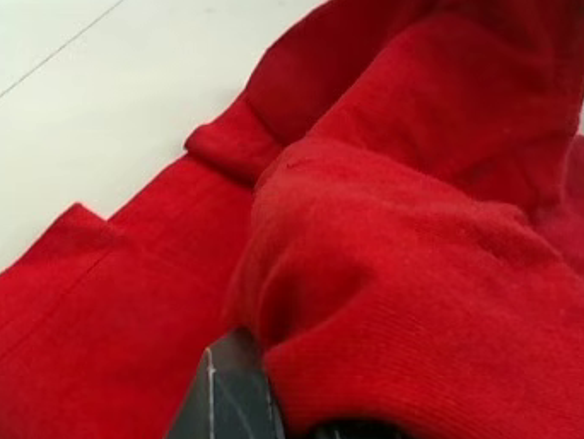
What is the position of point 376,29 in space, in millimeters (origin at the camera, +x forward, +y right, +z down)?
(197, 23, -52)

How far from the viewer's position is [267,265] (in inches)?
3.72

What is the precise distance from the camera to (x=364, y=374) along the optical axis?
0.217 ft

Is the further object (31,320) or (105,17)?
(105,17)

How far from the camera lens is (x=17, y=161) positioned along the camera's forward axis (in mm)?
211

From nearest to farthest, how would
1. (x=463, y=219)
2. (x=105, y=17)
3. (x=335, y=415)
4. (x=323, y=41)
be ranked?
(x=335, y=415) → (x=463, y=219) → (x=323, y=41) → (x=105, y=17)

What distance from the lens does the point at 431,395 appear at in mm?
65

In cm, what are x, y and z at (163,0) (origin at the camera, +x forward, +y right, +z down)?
(30.8, -5.8, -9.7)

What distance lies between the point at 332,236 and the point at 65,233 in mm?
116

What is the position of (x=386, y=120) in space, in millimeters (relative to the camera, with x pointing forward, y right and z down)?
(180, 23, -25)

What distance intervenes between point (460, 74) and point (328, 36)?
1.53 inches

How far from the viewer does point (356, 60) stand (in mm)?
201

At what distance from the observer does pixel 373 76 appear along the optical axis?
183 millimetres

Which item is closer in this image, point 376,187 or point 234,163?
point 376,187

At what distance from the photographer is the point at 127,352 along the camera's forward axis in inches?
6.06

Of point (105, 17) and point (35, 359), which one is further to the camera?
point (105, 17)

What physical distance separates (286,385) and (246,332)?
20 mm

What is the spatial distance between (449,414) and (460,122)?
0.137 m

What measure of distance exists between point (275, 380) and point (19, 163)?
169mm

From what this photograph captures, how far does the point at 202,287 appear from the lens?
17.5 centimetres

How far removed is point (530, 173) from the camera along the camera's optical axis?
202 mm

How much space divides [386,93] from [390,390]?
0.127m

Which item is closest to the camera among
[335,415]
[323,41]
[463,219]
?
[335,415]
